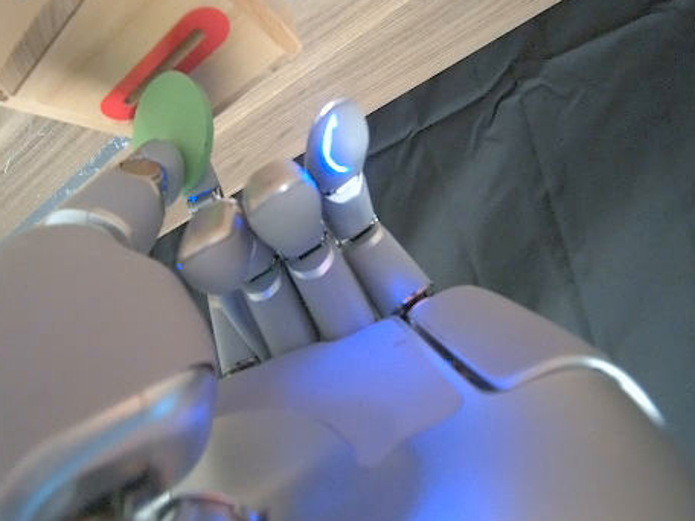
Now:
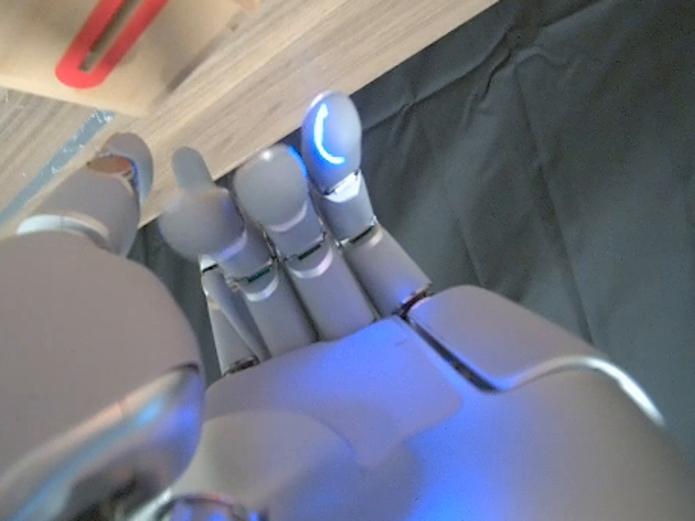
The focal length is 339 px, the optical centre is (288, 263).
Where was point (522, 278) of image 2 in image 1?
[530, 300]
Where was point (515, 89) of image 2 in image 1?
[521, 118]
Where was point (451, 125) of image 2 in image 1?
[459, 151]
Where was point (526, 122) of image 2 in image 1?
[532, 150]
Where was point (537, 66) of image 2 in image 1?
[542, 96]
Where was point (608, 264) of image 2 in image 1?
[616, 290]
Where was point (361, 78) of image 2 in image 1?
[371, 104]
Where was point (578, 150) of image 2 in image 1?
[584, 178]
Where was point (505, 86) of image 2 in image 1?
[511, 114]
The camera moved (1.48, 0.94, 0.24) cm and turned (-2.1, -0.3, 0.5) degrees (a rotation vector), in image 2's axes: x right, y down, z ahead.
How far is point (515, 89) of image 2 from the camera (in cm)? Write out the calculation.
Match in image 1: (521, 118)
Lens distortion: small, but non-square pixels can throw off triangulation
Depth by eye ≈ 39.2 cm
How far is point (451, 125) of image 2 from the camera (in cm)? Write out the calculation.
Match in image 1: (459, 151)
Lens distortion: small, but non-square pixels can throw off triangulation
Depth by eye ≈ 42.7 cm
